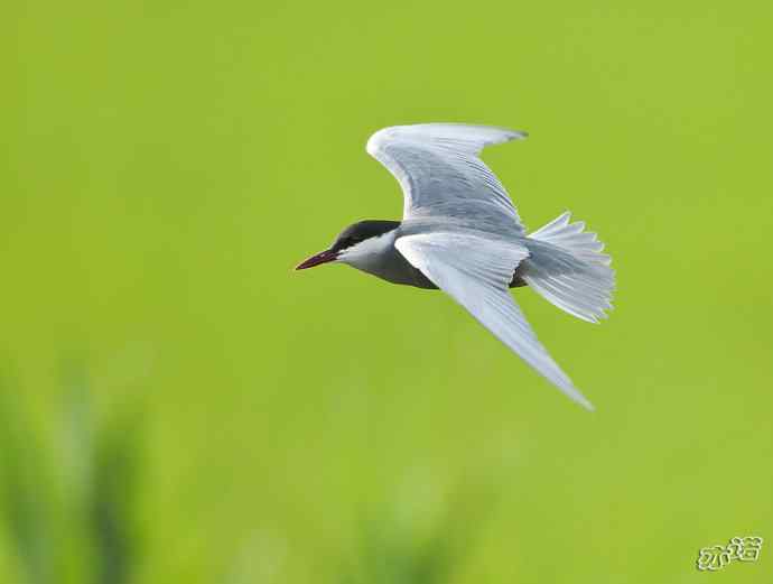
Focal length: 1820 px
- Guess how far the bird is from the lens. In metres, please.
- About 1.38 m from the camera.
